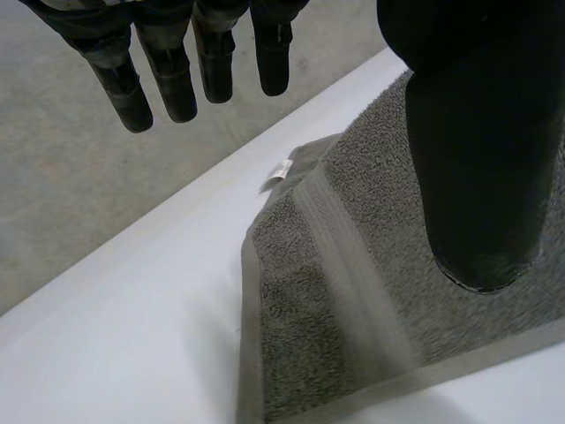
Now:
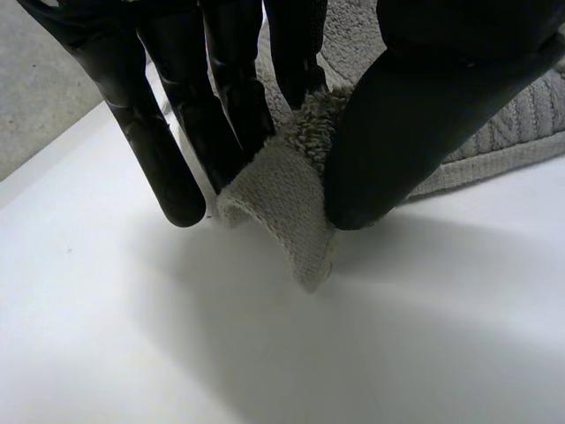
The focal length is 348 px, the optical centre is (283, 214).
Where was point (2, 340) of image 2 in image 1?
[162, 337]
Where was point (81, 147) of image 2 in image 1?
[213, 199]
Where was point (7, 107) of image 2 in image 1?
[166, 157]
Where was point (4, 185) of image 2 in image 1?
[154, 214]
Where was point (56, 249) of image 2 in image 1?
[196, 283]
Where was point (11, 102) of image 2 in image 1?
[169, 153]
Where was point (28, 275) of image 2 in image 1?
[177, 296]
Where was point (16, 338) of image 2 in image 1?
[171, 338]
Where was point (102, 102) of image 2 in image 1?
[229, 156]
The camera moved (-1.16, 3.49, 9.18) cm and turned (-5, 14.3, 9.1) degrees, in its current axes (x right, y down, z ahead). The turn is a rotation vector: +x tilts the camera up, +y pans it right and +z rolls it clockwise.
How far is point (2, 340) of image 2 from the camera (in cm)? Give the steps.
Match in image 1: (162, 337)
Lens distortion: small
Corrected for the turn = (162, 337) rotated by (5, -14.3, -9.1) degrees = (81, 343)
Disparity in x = 81 - 2 = 79 px
Pixels from centre = 81 - 283 = -202 px
Depth = (focal length × move right - pixels from centre × move ahead) / disparity = (348 × (-1.16) - (-202) × 9.18) / 79 = (-403.68 - (-1854.36)) / 79 = 1450.68 / 79 = 18.4 cm
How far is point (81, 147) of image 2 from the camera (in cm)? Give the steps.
Match in image 1: (213, 199)
Lens distortion: small
Corrected for the turn = (213, 199) rotated by (5, -14.3, -9.1) degrees = (111, 185)
Disparity in y = 185 - 147 = 38 px
Pixels from centre = 185 - 214 = -29 px
Depth = (focal length × move down - pixels from centre × move ahead) / disparity = (348 × 3.49 - (-29) × 9.18) / 38 = (1214.52 - (-266.22)) / 38 = 1480.74 / 38 = 39.0 cm
